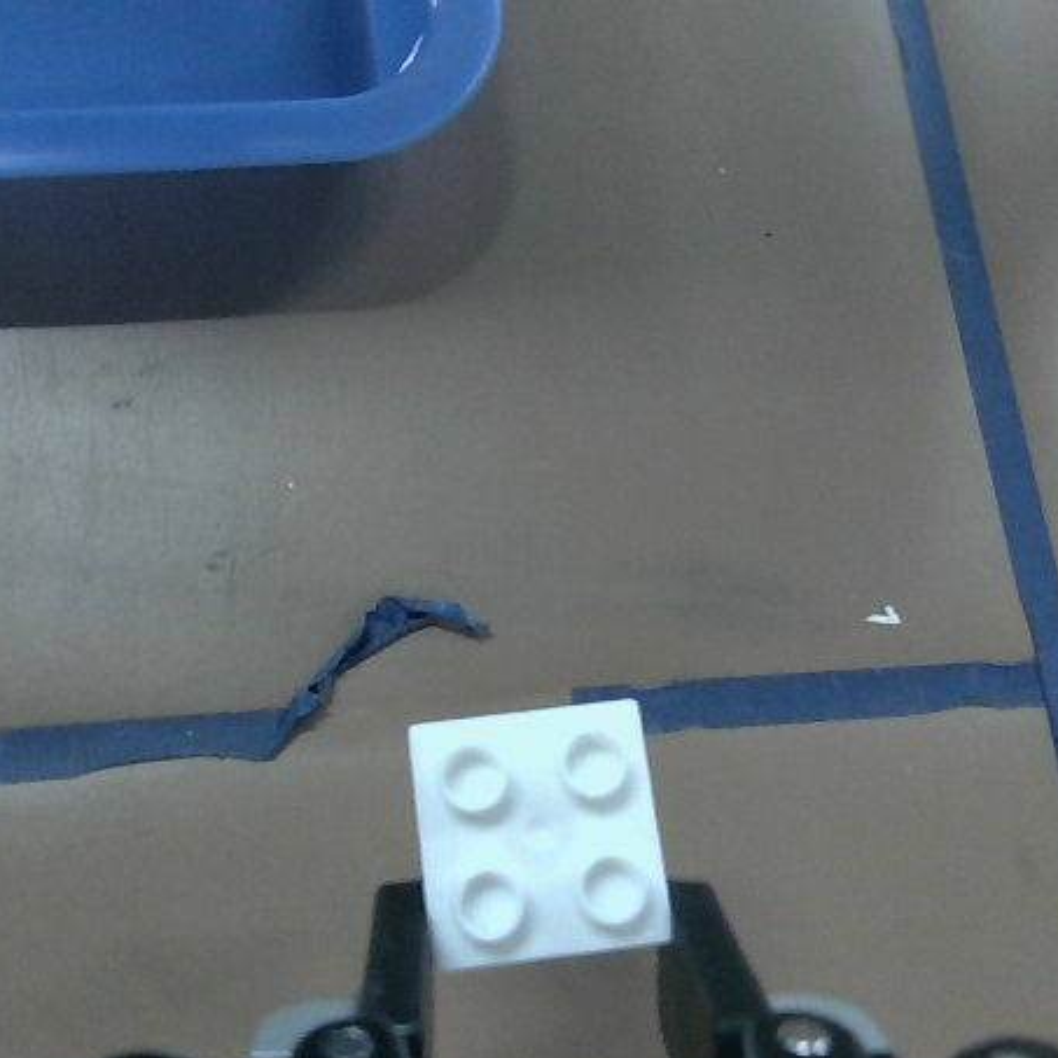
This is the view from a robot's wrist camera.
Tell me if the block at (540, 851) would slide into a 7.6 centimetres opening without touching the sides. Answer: yes
